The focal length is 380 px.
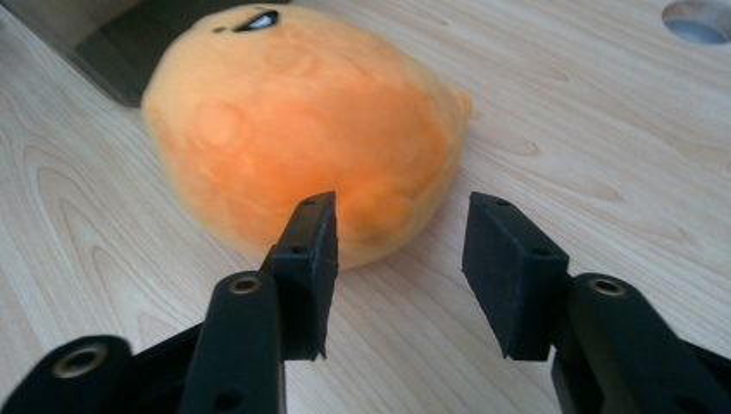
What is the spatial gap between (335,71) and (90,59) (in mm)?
196

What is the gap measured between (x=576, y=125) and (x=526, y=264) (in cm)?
19.4

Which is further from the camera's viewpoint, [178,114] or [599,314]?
[178,114]

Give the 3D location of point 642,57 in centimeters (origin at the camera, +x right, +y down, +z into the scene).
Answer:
(18.6, -10.0, 24.9)

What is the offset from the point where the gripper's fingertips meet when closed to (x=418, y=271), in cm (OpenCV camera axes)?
(1.9, 2.8, 8.4)

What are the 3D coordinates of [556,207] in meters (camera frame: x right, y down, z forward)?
(0.105, 0.001, 0.205)

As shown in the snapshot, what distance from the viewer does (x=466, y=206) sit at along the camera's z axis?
0.211 m

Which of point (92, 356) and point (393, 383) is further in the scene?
point (393, 383)

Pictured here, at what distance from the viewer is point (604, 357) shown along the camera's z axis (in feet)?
0.182

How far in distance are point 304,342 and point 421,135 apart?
0.108 metres

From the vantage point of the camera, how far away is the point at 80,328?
0.663 feet

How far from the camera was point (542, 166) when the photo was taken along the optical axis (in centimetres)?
21.8

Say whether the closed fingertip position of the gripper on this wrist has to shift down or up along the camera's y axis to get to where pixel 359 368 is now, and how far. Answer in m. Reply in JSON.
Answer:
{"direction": "down", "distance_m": 0.070}

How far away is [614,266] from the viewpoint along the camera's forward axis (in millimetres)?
187

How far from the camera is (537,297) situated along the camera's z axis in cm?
7.6

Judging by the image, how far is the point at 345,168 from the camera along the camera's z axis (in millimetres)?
140

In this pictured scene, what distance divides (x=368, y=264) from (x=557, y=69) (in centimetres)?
18.5

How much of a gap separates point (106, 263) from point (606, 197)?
0.288 meters

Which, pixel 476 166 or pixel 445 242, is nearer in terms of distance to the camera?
pixel 445 242

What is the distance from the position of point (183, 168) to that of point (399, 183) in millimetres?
87

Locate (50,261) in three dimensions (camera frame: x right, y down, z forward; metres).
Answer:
(-0.189, 0.033, 0.224)

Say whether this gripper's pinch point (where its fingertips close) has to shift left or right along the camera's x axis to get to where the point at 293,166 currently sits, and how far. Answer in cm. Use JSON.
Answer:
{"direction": "left", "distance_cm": 3.4}

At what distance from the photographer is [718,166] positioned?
20.6cm

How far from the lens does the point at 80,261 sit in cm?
22.2

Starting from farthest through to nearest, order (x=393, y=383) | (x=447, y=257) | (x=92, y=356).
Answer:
1. (x=447, y=257)
2. (x=393, y=383)
3. (x=92, y=356)

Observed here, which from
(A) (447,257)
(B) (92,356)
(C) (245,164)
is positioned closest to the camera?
(B) (92,356)

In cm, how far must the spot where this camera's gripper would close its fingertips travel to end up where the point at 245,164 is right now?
6.3
